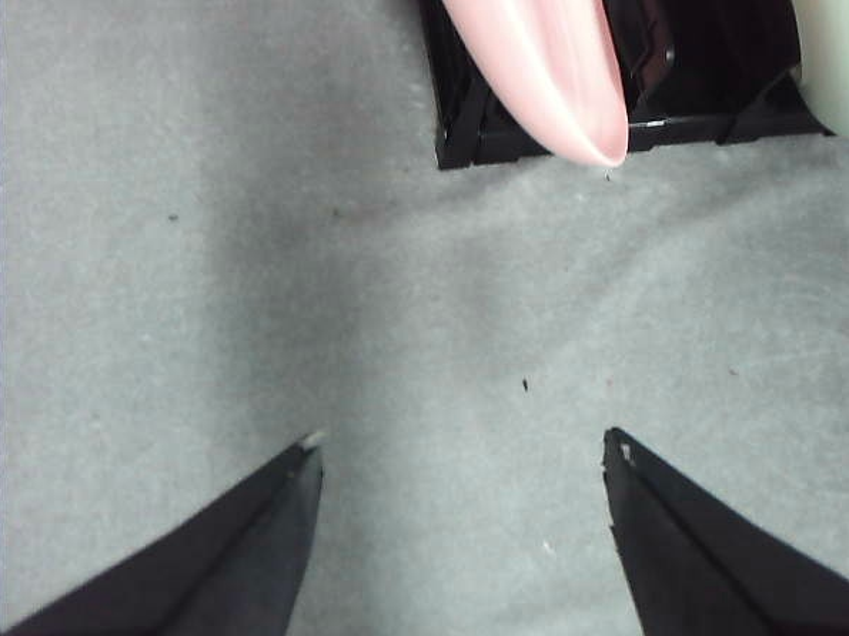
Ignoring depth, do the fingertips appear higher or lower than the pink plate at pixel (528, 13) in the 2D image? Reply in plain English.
In the 2D image, the fingertips appear lower than the pink plate at pixel (528, 13).
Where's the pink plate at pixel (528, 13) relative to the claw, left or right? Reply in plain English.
Hmm, right.
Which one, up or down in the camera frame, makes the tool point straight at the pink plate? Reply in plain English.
Needs to go up.
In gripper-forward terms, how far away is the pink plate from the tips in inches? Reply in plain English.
Approx. 4.8 in.
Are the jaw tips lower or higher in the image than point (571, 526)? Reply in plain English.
In the image, the jaw tips appear higher than point (571, 526).
